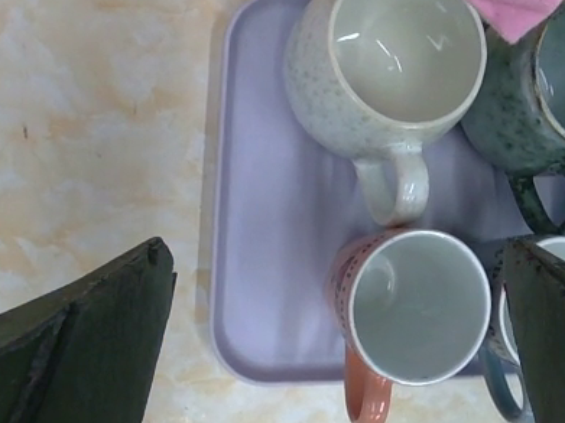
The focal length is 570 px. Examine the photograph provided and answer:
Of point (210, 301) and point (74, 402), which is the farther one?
point (210, 301)

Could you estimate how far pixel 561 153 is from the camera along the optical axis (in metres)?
0.272

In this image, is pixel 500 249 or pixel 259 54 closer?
pixel 500 249

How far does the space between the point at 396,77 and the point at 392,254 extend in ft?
0.339

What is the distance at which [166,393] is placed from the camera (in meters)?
0.318

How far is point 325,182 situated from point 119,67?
0.131 m

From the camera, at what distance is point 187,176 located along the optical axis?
320mm

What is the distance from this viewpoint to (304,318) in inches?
12.90

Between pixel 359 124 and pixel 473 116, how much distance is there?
0.087m

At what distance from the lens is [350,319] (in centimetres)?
24.2

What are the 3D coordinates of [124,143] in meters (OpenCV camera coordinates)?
(-0.085, -0.037, 0.314)

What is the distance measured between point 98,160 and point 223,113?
7.1 cm

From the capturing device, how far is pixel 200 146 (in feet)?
1.053

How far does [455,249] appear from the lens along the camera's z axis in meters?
0.252

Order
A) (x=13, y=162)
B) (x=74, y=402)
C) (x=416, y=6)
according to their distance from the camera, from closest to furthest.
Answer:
1. (x=74, y=402)
2. (x=416, y=6)
3. (x=13, y=162)

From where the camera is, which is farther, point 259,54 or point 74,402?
point 259,54

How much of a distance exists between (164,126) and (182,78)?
1.14 inches

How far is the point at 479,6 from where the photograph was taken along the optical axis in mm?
142

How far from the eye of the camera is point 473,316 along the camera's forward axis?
25.7cm

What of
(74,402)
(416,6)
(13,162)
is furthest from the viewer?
(13,162)

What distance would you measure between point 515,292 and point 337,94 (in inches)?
5.39

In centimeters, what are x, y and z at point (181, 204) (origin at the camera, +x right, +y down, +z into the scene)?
(-5.5, -0.4, 31.9)

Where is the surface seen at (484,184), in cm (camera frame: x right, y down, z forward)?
(12.8, -1.7, 34.8)
